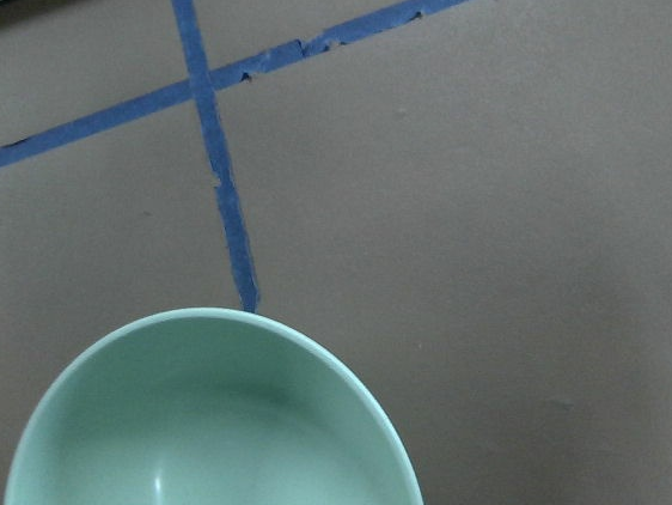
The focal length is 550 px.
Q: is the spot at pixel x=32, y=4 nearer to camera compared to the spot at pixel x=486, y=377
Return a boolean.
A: False
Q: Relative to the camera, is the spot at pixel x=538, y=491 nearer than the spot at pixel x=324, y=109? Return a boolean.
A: True
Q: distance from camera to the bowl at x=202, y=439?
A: About 21.2 centimetres
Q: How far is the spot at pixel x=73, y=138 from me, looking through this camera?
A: About 25.5 centimetres
